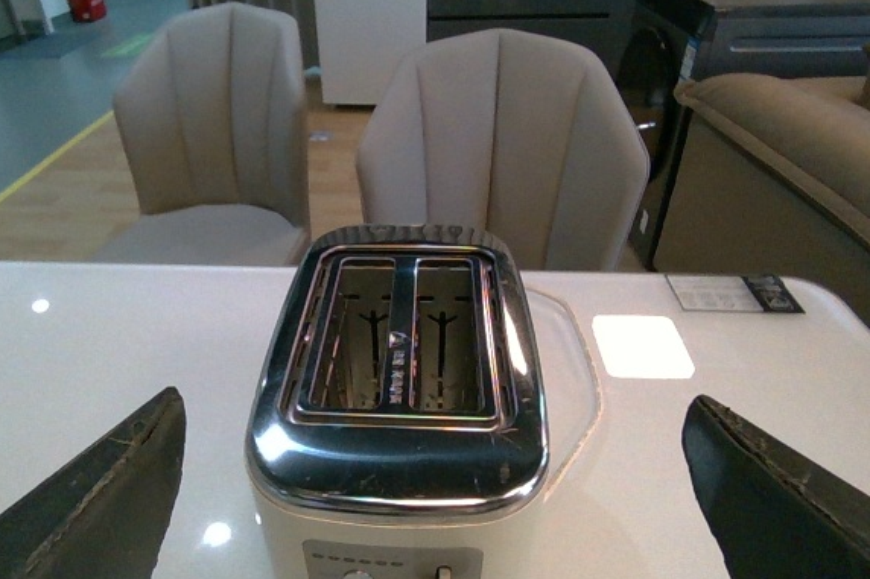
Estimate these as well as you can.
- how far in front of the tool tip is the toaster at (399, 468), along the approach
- 12.3 cm
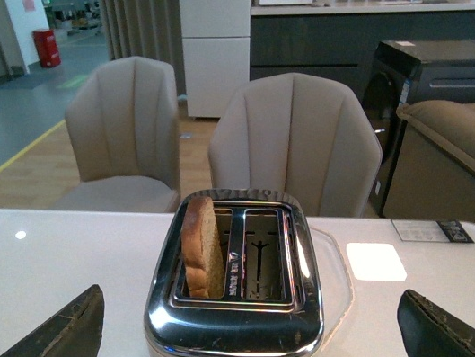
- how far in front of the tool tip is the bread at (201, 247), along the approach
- 19.6 cm
